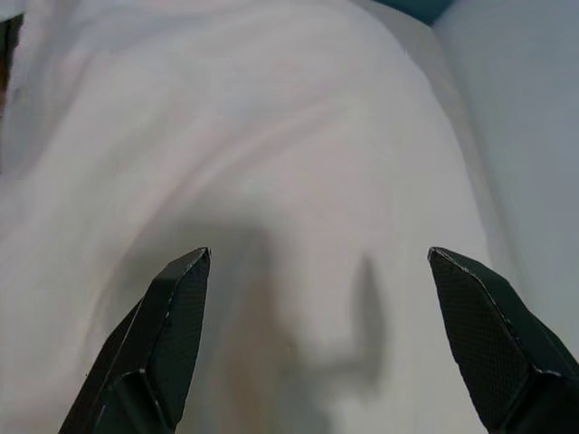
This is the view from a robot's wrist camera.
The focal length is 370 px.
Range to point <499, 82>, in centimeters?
Roughly 86.6 centimeters

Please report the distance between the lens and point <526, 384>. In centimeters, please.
Roughly 6.9 centimeters

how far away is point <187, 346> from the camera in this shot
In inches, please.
Roughly 3.4 inches

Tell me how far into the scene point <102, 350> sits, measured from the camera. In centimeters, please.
Roughly 7.0 centimeters

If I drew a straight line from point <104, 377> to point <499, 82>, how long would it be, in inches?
Roughly 40.1 inches

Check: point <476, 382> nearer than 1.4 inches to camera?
No

